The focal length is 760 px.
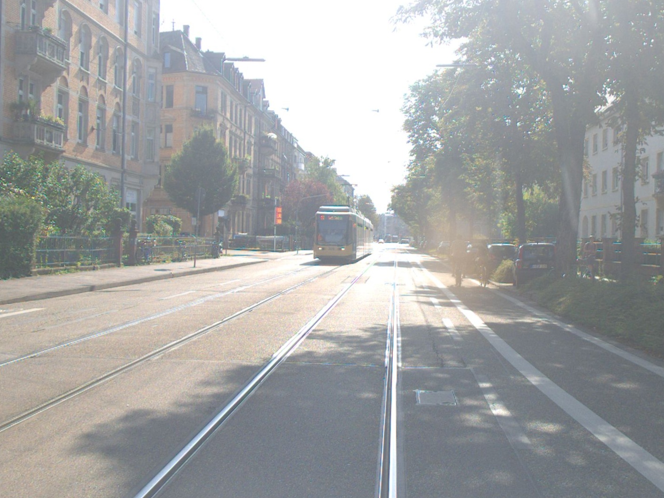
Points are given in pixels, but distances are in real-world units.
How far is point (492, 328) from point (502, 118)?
16.5 metres

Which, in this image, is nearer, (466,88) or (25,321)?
(25,321)

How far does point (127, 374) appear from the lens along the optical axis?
8.51 metres

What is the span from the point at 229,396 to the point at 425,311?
938 centimetres

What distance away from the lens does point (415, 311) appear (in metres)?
16.4

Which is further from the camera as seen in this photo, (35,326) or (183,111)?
(183,111)

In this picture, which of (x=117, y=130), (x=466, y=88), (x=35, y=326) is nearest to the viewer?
(x=35, y=326)

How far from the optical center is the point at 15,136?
3423 cm

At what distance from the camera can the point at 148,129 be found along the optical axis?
5167 centimetres

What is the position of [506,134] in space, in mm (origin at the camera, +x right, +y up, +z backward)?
(6754, 4231, -28906)

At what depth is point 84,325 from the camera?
13044 millimetres

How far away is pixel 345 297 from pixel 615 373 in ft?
37.9

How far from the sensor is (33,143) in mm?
34075

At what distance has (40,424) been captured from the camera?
6.38 metres

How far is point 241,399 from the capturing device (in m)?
7.46

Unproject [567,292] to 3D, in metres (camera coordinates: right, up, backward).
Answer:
(5.63, -1.00, -17.92)

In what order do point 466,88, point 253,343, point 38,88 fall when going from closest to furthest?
1. point 253,343
2. point 466,88
3. point 38,88

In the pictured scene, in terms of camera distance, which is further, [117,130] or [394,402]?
[117,130]

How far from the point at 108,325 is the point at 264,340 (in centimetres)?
323

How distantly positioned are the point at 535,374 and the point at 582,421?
234cm

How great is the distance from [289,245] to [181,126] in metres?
16.5

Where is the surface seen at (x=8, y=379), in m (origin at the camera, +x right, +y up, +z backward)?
(-3.45, -1.33, -8.31)

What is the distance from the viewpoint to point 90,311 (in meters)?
15.4
